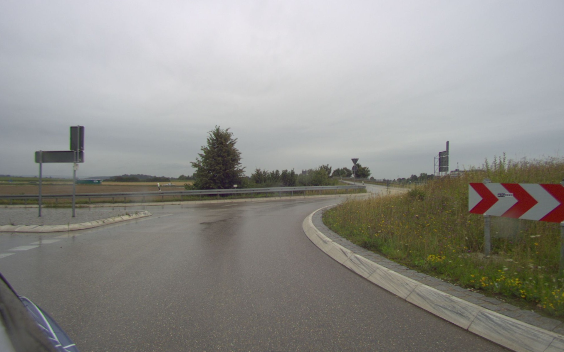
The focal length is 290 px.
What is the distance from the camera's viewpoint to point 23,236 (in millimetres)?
9112

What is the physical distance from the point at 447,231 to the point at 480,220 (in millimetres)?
764

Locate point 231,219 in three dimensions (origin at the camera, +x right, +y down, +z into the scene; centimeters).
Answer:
(-179, 170, 1142)

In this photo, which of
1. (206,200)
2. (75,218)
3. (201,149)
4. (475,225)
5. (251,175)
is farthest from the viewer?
(251,175)

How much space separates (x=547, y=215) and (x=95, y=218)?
1288cm

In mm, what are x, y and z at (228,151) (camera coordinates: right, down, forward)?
(-4331, -2049, 25917)

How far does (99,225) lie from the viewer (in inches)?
400

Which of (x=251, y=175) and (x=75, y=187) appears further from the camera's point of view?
(x=251, y=175)

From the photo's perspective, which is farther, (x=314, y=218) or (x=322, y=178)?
(x=322, y=178)

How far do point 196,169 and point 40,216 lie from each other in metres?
15.5

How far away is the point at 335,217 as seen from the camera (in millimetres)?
9763

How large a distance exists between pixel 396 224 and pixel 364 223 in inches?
74.5

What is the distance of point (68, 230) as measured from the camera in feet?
30.2

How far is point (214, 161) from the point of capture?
25472 millimetres

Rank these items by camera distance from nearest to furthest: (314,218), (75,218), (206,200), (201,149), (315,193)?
(314,218), (75,218), (206,200), (201,149), (315,193)

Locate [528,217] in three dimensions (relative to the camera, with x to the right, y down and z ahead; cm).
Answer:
(357, 58, 416)

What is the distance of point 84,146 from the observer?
37.5 feet

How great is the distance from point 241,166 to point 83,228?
61.6 ft

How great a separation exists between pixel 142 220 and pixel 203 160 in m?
14.8

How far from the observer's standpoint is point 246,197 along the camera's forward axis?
2322 cm

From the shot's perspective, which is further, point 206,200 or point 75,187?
point 206,200

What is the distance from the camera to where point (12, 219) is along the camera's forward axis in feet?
35.8

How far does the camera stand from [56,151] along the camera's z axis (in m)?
11.3
